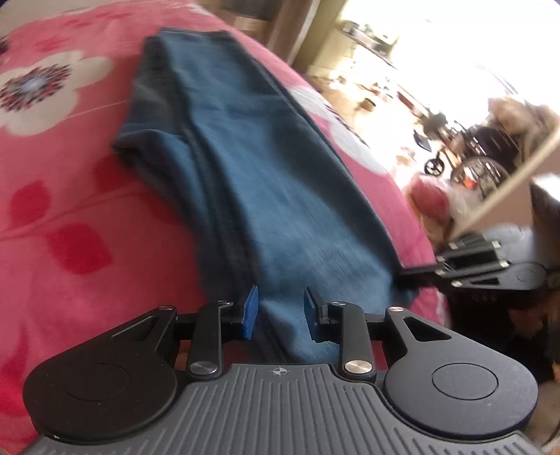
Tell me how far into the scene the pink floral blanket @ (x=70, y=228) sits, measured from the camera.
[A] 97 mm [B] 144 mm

B

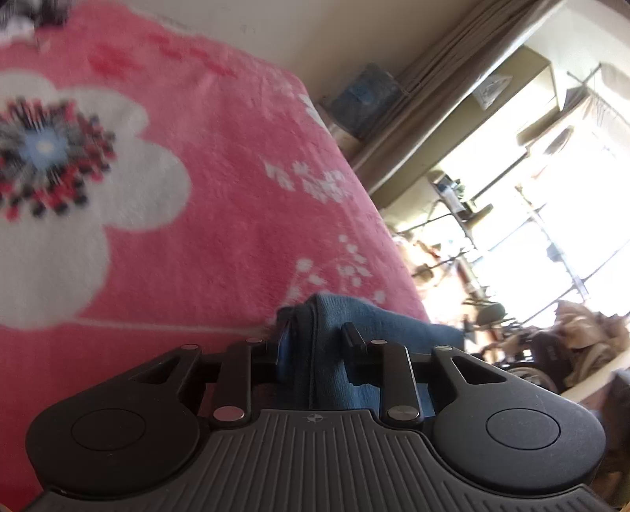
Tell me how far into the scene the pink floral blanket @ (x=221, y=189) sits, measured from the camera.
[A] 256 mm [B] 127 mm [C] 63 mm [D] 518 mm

A

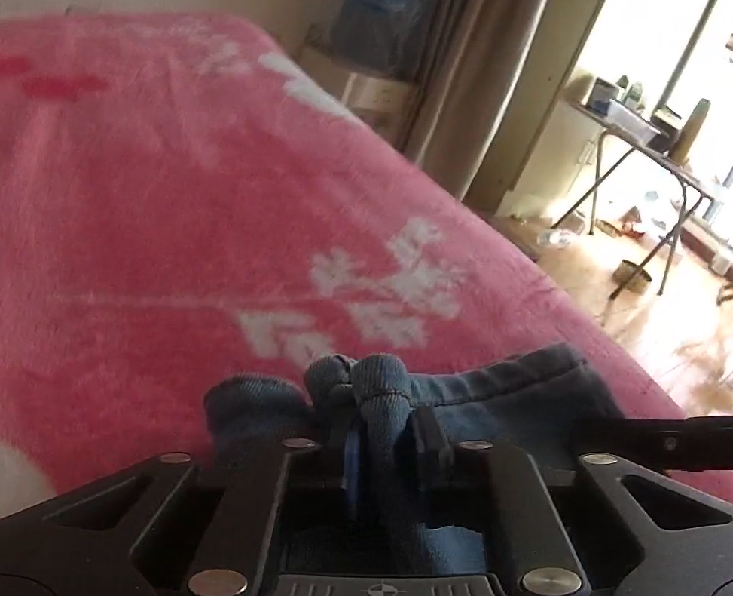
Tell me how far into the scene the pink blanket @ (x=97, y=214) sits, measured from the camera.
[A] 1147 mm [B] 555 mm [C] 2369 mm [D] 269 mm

D

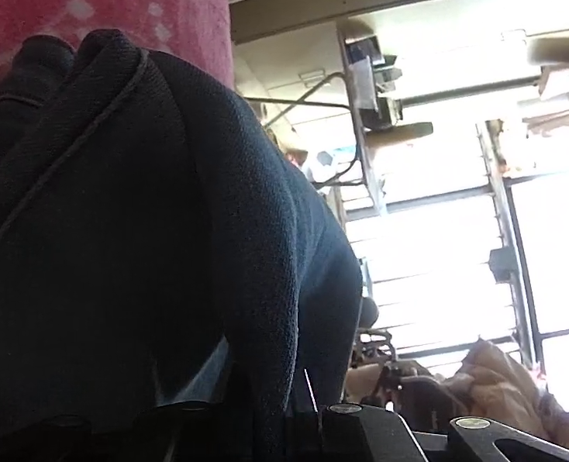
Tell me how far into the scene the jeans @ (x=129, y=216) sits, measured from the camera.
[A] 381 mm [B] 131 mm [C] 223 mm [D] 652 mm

B

